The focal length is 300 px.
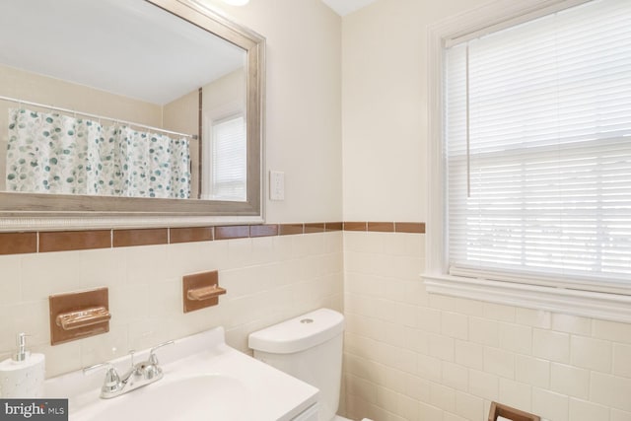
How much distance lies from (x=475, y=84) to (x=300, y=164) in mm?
870

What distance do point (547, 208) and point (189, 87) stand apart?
1.44 m

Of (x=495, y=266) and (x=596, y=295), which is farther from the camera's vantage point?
(x=495, y=266)

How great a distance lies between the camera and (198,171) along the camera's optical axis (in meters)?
1.09

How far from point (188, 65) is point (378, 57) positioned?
991 millimetres

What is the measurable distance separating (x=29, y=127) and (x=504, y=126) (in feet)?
5.33

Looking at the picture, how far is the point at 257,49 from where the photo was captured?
127 centimetres

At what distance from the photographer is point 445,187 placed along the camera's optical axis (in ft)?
4.64

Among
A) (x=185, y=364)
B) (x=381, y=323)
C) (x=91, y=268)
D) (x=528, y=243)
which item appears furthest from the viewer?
(x=381, y=323)

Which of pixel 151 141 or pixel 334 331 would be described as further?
pixel 334 331

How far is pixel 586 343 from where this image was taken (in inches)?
43.6

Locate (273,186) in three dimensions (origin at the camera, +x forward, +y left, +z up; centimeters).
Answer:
(134, 19, 10)

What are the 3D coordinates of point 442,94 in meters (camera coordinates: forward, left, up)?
(1.41, -0.59, 0.54)

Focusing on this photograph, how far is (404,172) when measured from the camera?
1.52m

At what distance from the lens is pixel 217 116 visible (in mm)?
1146

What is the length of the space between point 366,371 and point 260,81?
157 centimetres

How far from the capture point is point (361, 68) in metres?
1.68

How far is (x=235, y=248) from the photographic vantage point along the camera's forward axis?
120 cm

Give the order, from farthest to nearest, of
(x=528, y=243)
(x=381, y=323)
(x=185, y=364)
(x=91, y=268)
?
(x=381, y=323) > (x=528, y=243) > (x=185, y=364) > (x=91, y=268)

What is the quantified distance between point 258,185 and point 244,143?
0.18 metres

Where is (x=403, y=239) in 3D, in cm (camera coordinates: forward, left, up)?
(152, -44, -14)

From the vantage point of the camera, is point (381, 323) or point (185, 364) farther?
point (381, 323)

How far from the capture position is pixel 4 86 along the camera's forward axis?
73cm
